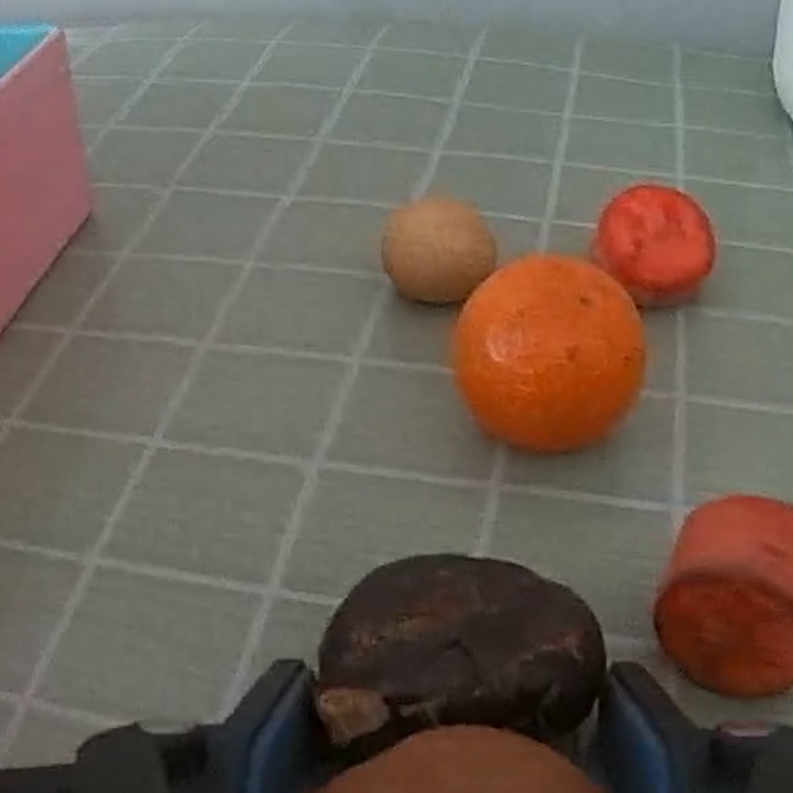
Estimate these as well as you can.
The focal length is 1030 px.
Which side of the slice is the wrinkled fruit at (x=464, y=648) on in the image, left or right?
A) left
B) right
A) left
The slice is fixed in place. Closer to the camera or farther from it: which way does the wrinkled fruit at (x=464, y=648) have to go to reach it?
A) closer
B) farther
B) farther
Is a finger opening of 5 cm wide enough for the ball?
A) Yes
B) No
A) Yes
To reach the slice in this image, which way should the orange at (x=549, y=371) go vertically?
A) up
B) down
A) up
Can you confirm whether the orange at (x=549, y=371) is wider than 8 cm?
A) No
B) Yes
A) No
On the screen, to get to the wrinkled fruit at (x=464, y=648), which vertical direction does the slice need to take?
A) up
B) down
B) down
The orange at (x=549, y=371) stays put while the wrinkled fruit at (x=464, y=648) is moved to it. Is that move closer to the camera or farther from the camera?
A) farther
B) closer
A) farther
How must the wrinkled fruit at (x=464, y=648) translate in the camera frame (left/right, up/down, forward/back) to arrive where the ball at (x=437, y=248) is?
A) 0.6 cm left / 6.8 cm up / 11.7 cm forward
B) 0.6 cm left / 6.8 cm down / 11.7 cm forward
A) 0.6 cm left / 6.8 cm up / 11.7 cm forward
